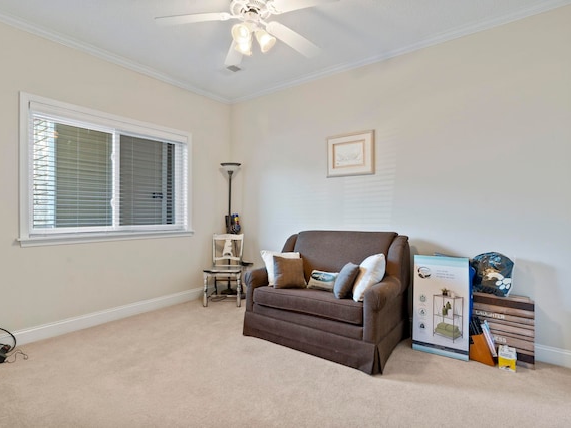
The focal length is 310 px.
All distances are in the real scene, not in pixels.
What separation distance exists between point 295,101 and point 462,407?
3379 millimetres

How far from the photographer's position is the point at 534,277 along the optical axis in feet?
7.98

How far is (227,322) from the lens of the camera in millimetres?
3192

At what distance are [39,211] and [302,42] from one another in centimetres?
273

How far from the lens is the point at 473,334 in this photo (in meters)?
2.40

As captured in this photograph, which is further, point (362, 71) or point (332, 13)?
point (362, 71)

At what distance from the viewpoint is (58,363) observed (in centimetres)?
228

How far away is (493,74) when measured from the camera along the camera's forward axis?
2617 mm

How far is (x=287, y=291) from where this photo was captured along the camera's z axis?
2.68 m

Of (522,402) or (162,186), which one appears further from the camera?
(162,186)

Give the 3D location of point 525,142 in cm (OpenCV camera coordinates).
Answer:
(192, -57, 248)

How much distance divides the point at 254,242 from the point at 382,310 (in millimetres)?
2314

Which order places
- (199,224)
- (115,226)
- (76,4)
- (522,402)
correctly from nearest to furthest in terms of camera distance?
(522,402) → (76,4) → (115,226) → (199,224)

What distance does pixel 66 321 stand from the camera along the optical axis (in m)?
2.89

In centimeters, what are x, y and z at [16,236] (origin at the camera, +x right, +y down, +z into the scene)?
(-230, 19, 262)

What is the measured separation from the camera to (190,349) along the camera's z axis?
2.54 metres

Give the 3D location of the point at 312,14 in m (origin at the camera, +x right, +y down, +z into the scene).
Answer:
(0.22, -1.64, 2.53)

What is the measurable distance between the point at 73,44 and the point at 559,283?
4.64m

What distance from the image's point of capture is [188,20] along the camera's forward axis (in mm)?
2119

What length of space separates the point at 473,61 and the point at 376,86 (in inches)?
34.1

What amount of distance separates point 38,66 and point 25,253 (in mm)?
1656

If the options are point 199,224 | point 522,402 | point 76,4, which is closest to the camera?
point 522,402
